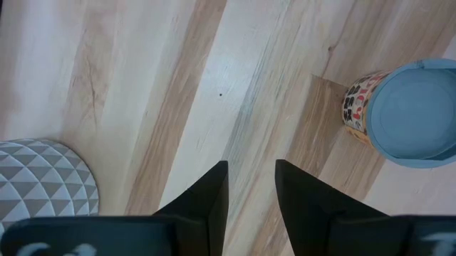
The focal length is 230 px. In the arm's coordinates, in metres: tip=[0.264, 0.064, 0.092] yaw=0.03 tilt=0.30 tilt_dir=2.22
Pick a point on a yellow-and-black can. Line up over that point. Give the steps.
Yellow-and-black can: at (413, 113)
Going straight down, the gripper lands at: (261, 139)
Error right in the image: about 0.095 m
Error up in the image: about 0.026 m
Image right, in the arm's axes = (cos(yaw), sin(yaw)) = (cos(0.03), sin(0.03)) = (1.000, 0.030)
Image up, in the arm's axes = (-sin(yaw), cos(yaw)) = (-0.030, 1.000)
Move = error right * image right + error up * image up = 0.095 * (1.000, 0.030) + 0.026 * (-0.030, 1.000) = (0.094, 0.029) m
Target = tip + move = (0.264, 0.064) + (0.094, 0.029) = (0.358, 0.093) m
Distance to move = sqrt(0.094^2 + 0.029^2) = 0.098 m
Lined up before moving (within 0.02 m)? 0.098 >= 0.02, so no
